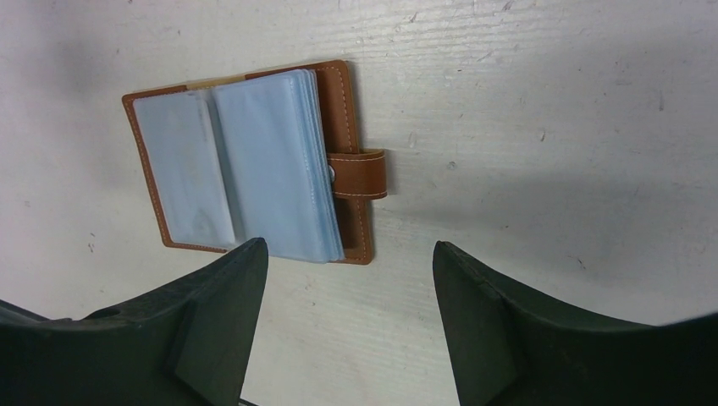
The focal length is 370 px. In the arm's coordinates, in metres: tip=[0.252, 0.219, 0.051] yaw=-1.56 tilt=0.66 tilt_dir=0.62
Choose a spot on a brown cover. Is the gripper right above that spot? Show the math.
Brown cover: pixel (357, 165)
Where the gripper would land: (385, 211)
Error right in the image ~ -0.009 m
Error up in the image ~ 0.026 m
Image right, in the arm's axes = (cos(yaw), sin(yaw)) = (cos(-1.56), sin(-1.56)) = (0.011, -1.000)
Image up, in the arm's axes = (-sin(yaw), cos(yaw)) = (1.000, 0.011)
Move = error right * image right + error up * image up = -0.009 * (0.011, -1.000) + 0.026 * (1.000, 0.011) = (0.026, 0.009) m
Target = tip + move = (0.252, 0.219) + (0.026, 0.009) = (0.278, 0.228) m
Length of the move = sqrt(0.026**2 + 0.009**2) = 0.028 m
Lined up (within 0.02 m)? 0.028 >= 0.02, so no
